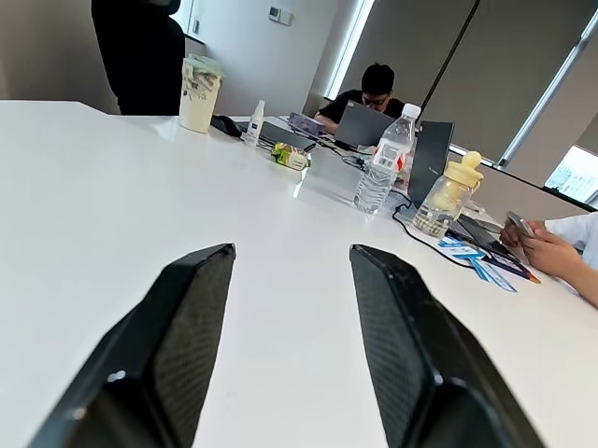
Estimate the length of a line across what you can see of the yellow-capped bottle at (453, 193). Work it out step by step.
Actual size ≈ 7.7 cm
Edge pixels: (435, 182), (466, 202)
Size in pixels = √((466 − 435)² + (202 − 182)²) = 37 px
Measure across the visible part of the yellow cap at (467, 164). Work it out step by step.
Actual size ≈ 7.8 cm
Edge pixels: (460, 182), (474, 151)
Size in pixels = √((474 − 460)² + (182 − 151)²) = 34 px
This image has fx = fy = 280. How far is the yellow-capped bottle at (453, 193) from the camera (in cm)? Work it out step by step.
Distance from the camera = focal length × actual size / size in pixels = 280 × 7.7 / 37 = 58.3 cm
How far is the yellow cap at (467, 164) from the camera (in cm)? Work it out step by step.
Distance from the camera = focal length × actual size / size in pixels = 280 × 7.8 / 34 = 64.2 cm
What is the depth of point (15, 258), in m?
0.20
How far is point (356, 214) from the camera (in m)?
0.57
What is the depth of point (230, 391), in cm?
17.9
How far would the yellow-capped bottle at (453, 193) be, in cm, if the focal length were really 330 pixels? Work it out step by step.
Distance from the camera = focal length × actual size / size in pixels = 330 × 7.7 / 37 = 68.7 cm
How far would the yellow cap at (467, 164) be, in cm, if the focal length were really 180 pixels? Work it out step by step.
Distance from the camera = focal length × actual size / size in pixels = 180 × 7.8 / 34 = 41.3 cm
